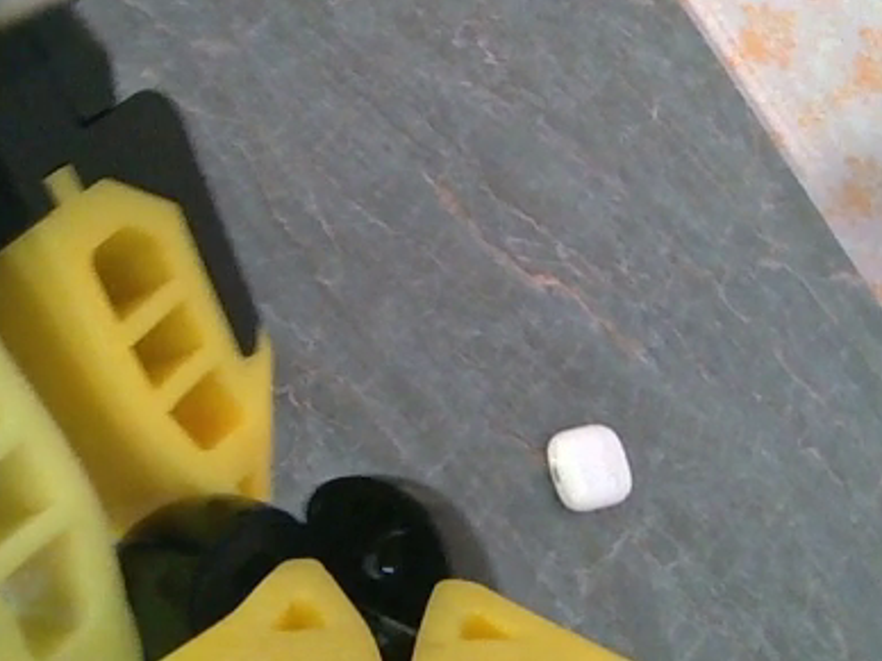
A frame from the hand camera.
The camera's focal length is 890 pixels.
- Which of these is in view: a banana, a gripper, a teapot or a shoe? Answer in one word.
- Gripper
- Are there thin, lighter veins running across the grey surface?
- Yes, thin pale and reddish veins run across the grey surface.
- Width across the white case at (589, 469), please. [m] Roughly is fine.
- 0.04 m.
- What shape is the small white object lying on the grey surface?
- It is a square with rounded corners.
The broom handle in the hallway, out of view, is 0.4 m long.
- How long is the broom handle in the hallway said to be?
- 0.4 m long
